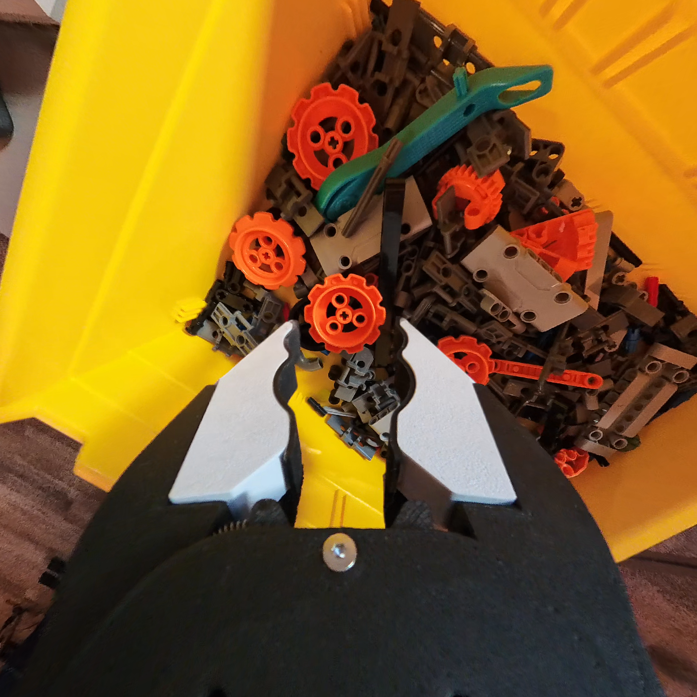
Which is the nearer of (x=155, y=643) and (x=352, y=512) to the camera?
(x=155, y=643)

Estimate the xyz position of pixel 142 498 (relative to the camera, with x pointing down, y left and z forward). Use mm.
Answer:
(32, 44, 62)

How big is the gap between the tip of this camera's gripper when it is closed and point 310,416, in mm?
75

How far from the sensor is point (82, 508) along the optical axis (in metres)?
1.36

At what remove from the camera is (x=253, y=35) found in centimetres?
8.6

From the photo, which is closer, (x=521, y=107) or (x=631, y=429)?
(x=521, y=107)

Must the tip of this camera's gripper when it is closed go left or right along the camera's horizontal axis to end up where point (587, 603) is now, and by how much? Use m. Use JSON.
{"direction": "right", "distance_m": 0.039}

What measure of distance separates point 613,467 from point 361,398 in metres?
0.16

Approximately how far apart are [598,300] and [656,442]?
3.86 inches

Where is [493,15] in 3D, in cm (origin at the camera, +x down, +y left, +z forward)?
(-10.9, -4.8, 9.6)

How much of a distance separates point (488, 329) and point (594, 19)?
0.10 meters

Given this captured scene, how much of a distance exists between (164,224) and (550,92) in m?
0.15

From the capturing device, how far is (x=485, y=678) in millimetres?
38

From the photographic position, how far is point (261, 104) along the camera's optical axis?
0.11 metres

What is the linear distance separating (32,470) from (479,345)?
6.379 ft

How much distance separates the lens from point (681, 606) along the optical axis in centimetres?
120.2

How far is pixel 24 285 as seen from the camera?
80mm

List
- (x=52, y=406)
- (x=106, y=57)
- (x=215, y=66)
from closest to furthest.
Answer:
(x=106, y=57), (x=215, y=66), (x=52, y=406)

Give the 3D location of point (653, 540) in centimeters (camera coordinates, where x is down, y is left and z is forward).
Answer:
(10.3, -16.4, 15.7)

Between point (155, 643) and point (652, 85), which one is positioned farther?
point (652, 85)

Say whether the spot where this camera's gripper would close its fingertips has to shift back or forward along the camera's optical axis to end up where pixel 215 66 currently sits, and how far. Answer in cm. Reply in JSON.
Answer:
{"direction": "back", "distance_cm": 7.0}

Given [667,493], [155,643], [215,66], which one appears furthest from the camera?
[667,493]

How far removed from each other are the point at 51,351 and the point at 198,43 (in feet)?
0.35

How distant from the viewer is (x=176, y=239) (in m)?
0.12

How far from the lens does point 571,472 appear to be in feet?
0.58

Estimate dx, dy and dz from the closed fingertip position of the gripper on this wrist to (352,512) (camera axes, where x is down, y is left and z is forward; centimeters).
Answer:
(10.5, -0.3, 0.8)

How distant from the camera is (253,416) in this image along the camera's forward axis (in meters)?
0.08
